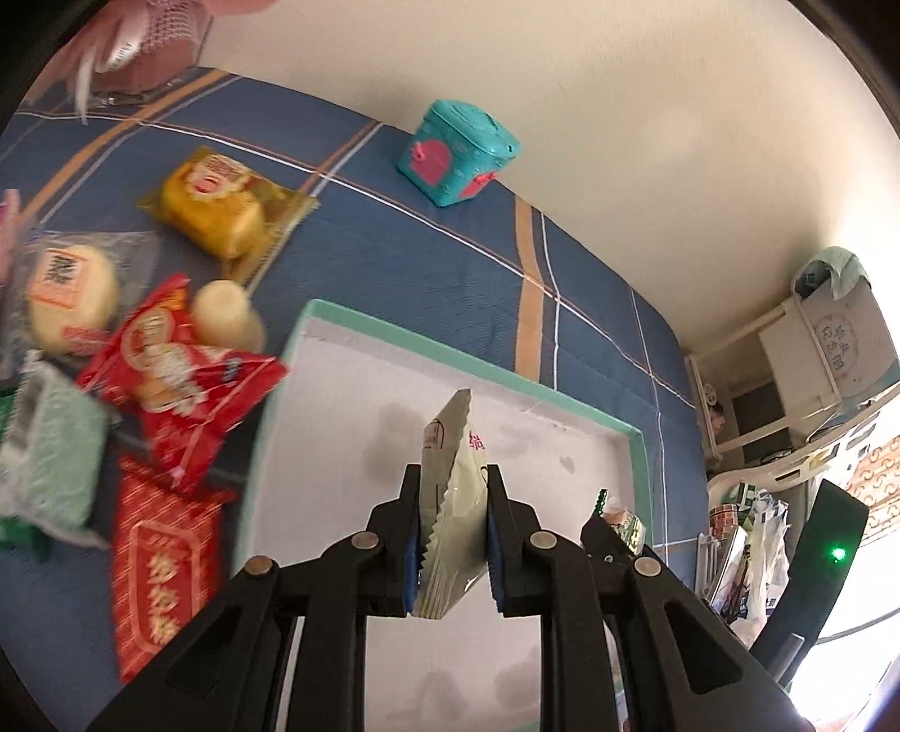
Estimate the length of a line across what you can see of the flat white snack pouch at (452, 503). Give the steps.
Actual size ≈ 1.9 cm
Edges: (418, 501), (486, 506)
Size in pixels = √((486 − 418)² + (506 − 501)²) = 68 px
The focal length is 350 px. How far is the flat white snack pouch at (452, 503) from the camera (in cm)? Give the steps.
Depth = focal length × actual size ÷ size in pixels = 350 × 1.9 ÷ 68 = 9.8 cm
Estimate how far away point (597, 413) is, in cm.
27.2
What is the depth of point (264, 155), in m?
0.214
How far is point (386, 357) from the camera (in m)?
0.206
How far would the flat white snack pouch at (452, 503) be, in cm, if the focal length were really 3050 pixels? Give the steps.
Depth = focal length × actual size ÷ size in pixels = 3050 × 1.9 ÷ 68 = 85.2 cm
